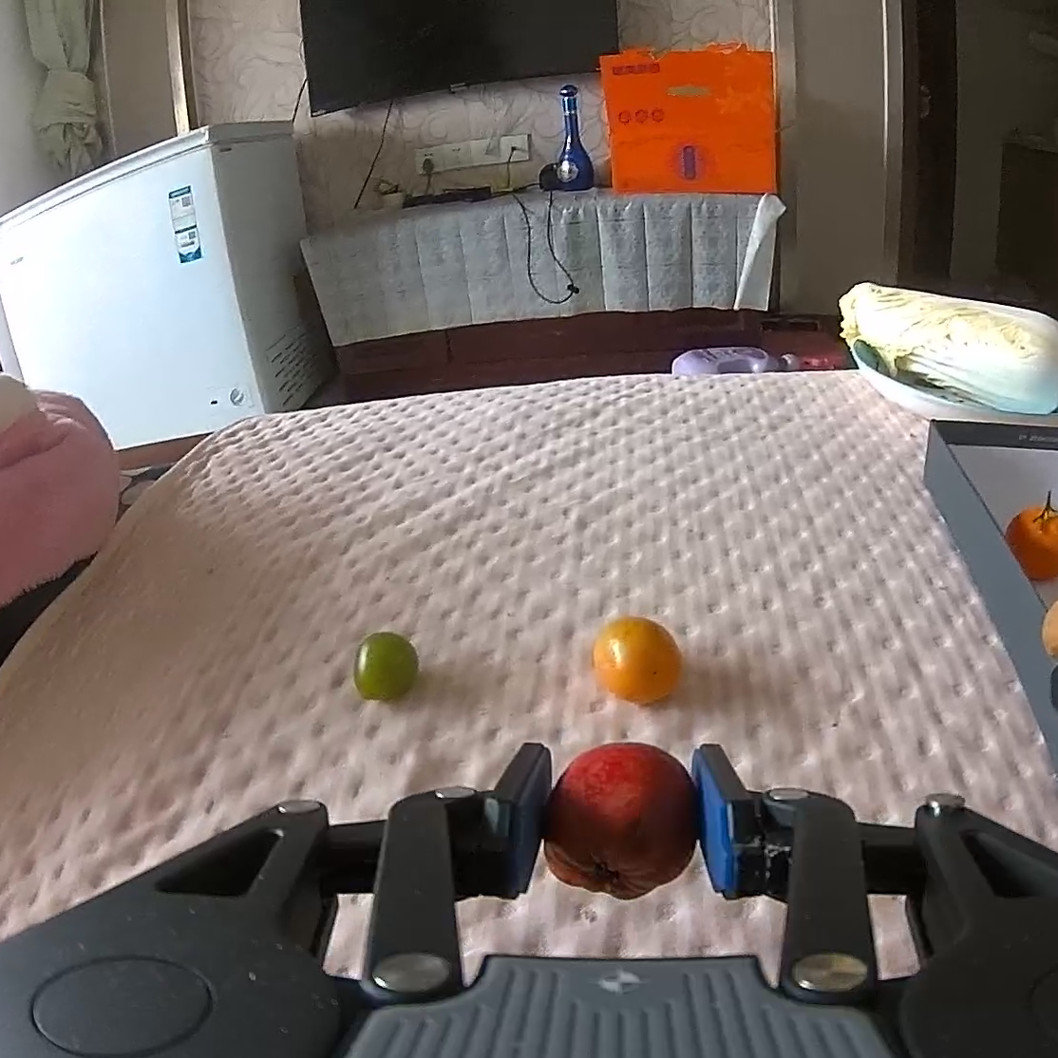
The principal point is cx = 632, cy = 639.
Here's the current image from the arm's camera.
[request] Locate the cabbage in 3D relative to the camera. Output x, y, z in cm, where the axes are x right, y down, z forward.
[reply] 28.5, -17.9, 45.7
